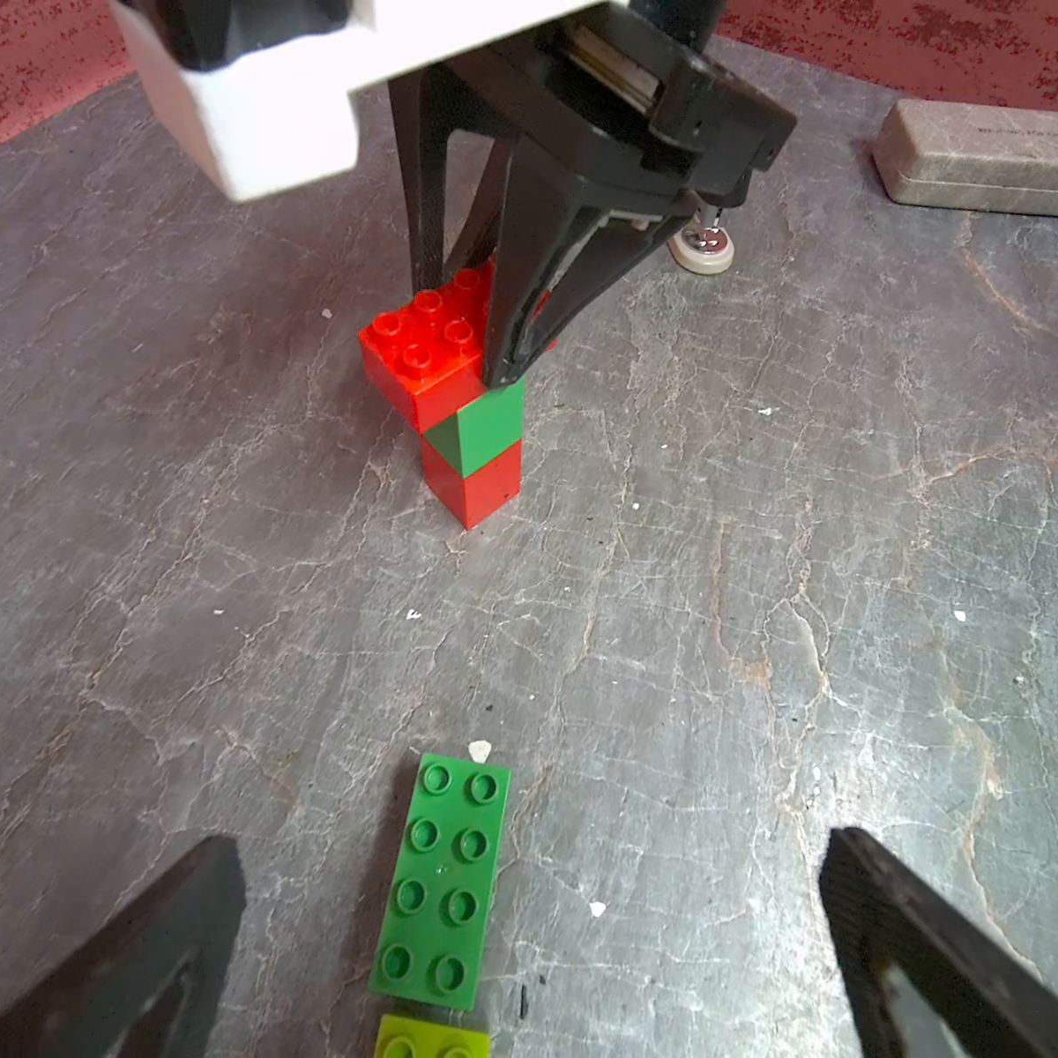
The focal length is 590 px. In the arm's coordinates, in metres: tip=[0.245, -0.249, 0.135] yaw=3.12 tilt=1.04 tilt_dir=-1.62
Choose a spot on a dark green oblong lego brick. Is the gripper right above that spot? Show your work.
Dark green oblong lego brick: at (440, 879)
Where the gripper would land: (519, 898)
Error right in the image ≈ -0.025 m
Error up in the image ≈ 0.004 m
Image right, in the arm's axes = (cos(yaw), sin(yaw)) = (cos(3.12), sin(3.12)) = (-1.000, 0.022)
Image up, in the arm's axes = (-sin(yaw), cos(yaw)) = (-0.022, -1.000)
Move = error right × image right + error up × image up = -0.025 × (-1.000, 0.022) + 0.004 × (-0.022, -1.000) = (0.025, -0.005) m
Target = tip + move = (0.245, -0.249) + (0.025, -0.005) = (0.270, -0.254) m
Length of the move = √(0.025² + (-0.005)²) = 0.025 m
Lined up (within 0.02 m)? 0.025 ≥ 0.02, so no
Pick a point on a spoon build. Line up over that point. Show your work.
Spoon build: at (476, 457)
Where the gripper would land: (519, 898)
Error right in the image ≈ -0.019 m
Error up in the image ≈ 0.140 m
Image right, in the arm's axes = (cos(yaw), sin(yaw)) = (cos(3.12), sin(3.12)) = (-1.000, 0.022)
Image up, in the arm's axes = (-sin(yaw), cos(yaw)) = (-0.022, -1.000)
Move = error right × image right + error up × image up = -0.019 × (-1.000, 0.022) + 0.140 × (-0.022, -1.000) = (0.016, -0.140) m
Target = tip + move = (0.245, -0.249) + (0.016, -0.140) = (0.261, -0.389) m
Length of the move = √(0.016² + (-0.140)²) = 0.141 m
Already lined up (within 0.02 m)? 0.141 ≥ 0.02, so no
